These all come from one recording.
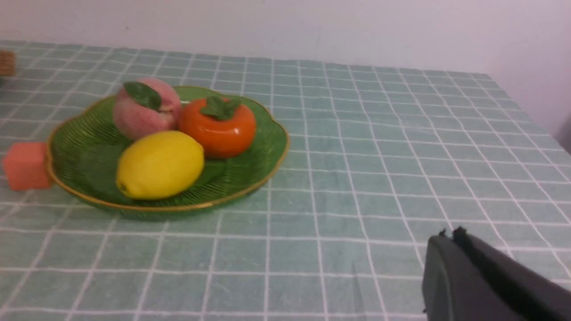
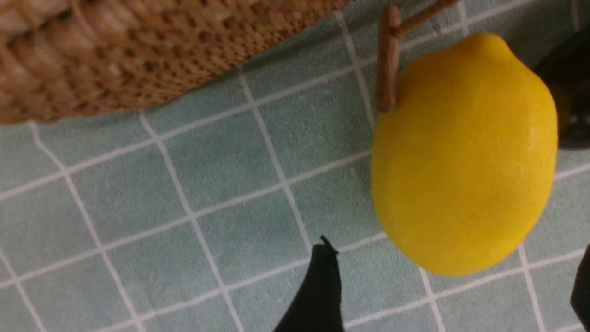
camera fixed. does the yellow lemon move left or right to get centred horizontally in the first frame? right
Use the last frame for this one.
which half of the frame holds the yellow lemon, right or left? right
